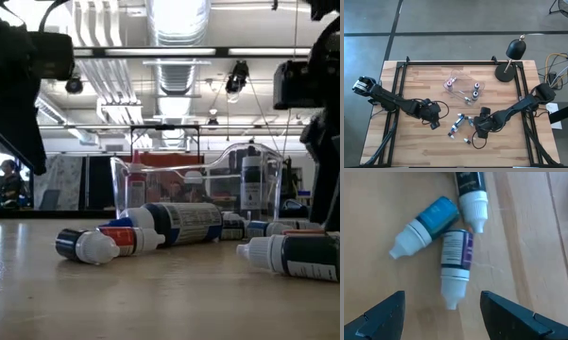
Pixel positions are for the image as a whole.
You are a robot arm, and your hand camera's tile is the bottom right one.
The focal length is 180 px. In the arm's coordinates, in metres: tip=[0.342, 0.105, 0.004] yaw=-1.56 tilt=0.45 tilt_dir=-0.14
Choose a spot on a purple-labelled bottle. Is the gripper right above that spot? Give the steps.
Purple-labelled bottle: pixel (454, 265)
Going straight down, the gripper lands at: (447, 300)
Offset right in the picture ≈ 0.004 m
Offset up in the picture ≈ 0.021 m
Picture right, in the arm's axes = (cos(yaw), sin(yaw)) = (cos(-1.56), sin(-1.56)) = (0.011, -1.000)
Picture up, in the arm's axes = (-sin(yaw), cos(yaw)) = (1.000, 0.011)
Move = offset right · picture right + offset up · picture up = 0.004 · (0.011, -1.000) + 0.021 · (1.000, 0.011) = (0.021, -0.004) m
New position = tip + move = (0.342, 0.105) + (0.021, -0.004) = (0.363, 0.101) m
Distance to move = √(0.021² + (-0.004)²) = 0.021 m
Lined up (within 0.02 m)? 0.021 ≥ 0.02, so no
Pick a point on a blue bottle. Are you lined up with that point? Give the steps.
Blue bottle: pixel (423, 225)
Going straight down, the gripper lands at: (447, 300)
Offset right in the picture ≈ -0.015 m
Offset up in the picture ≈ 0.044 m
Picture right, in the arm's axes = (cos(yaw), sin(yaw)) = (cos(-1.56), sin(-1.56)) = (0.011, -1.000)
Picture up, in the arm's axes = (-sin(yaw), cos(yaw)) = (1.000, 0.011)
Move = offset right · picture right + offset up · picture up = -0.015 · (0.011, -1.000) + 0.044 · (1.000, 0.011) = (0.044, 0.015) m
New position = tip + move = (0.342, 0.105) + (0.044, 0.015) = (0.386, 0.120) m
Distance to move = √(0.044² + 0.015²) = 0.046 m
Lined up (within 0.02 m)? 0.046 ≥ 0.02, so no
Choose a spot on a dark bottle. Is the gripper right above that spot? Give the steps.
Dark bottle: pixel (468, 185)
Going straight down, the gripper lands at: (447, 300)
Offset right in the picture ≈ 0.014 m
Offset up in the picture ≈ 0.071 m
Picture right, in the arm's axes = (cos(yaw), sin(yaw)) = (cos(-1.56), sin(-1.56)) = (0.011, -1.000)
Picture up, in the arm's axes = (-sin(yaw), cos(yaw)) = (1.000, 0.011)
Move = offset right · picture right + offset up · picture up = 0.014 · (0.011, -1.000) + 0.071 · (1.000, 0.011) = (0.071, -0.013) m
New position = tip + move = (0.342, 0.105) + (0.071, -0.013) = (0.413, 0.092) m
Distance to move = √(0.071² + (-0.013)²) = 0.072 m
Lined up (within 0.02 m)? 0.072 ≥ 0.02, so no
